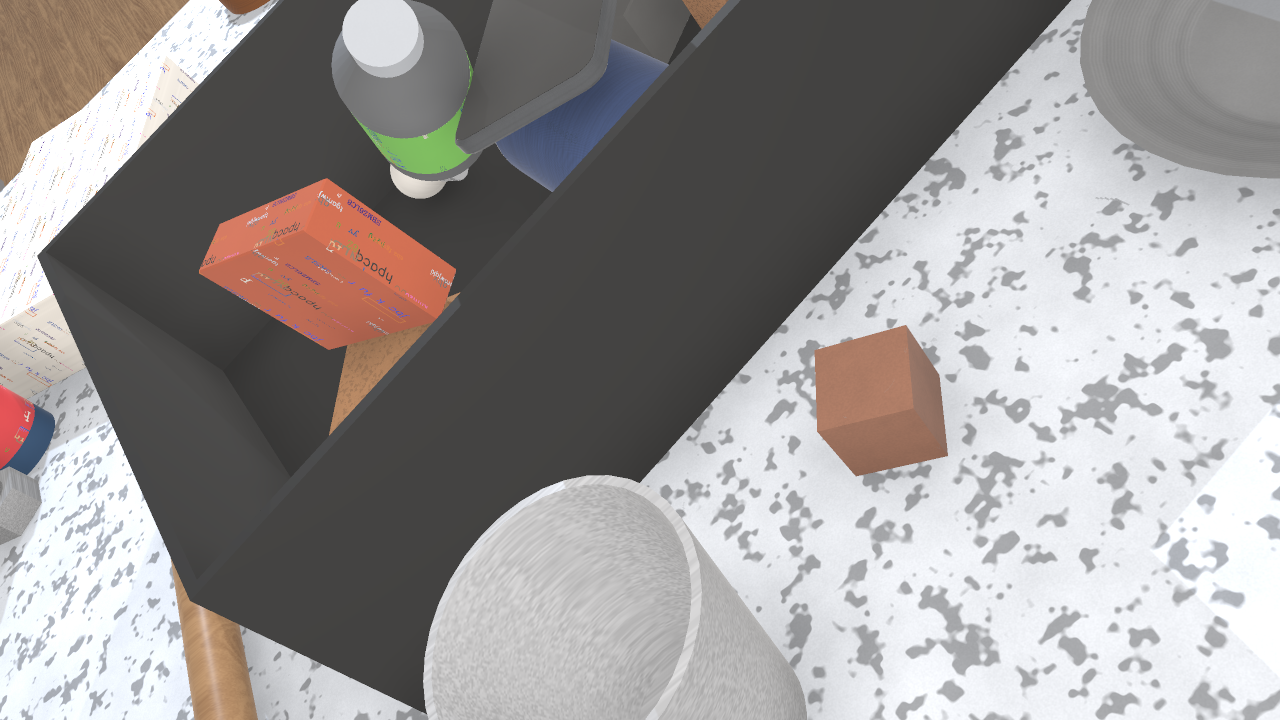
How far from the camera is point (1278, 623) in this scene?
31.3cm

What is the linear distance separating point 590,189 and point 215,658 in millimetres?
275

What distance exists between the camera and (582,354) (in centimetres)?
41.3

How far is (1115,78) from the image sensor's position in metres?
0.42

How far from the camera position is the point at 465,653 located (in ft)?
1.14

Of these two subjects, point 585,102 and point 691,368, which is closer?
point 691,368

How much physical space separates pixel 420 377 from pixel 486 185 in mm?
261

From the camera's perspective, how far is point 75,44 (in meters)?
3.48

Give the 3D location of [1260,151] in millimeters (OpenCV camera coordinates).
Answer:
(200, -67, 375)

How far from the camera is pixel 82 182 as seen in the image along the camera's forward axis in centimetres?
77.9

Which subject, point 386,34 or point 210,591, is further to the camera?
point 386,34

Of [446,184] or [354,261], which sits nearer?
[354,261]

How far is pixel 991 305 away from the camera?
415 mm

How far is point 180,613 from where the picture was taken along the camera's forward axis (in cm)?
53.0

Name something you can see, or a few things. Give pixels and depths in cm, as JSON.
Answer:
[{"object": "block", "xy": [879, 402], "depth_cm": 37.7}, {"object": "bottle", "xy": [405, 84], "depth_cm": 47.9}]

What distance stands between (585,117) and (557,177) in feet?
0.11

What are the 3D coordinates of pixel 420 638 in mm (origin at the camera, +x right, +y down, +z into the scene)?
(-81, 103, 430)

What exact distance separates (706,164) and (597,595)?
5.99 inches
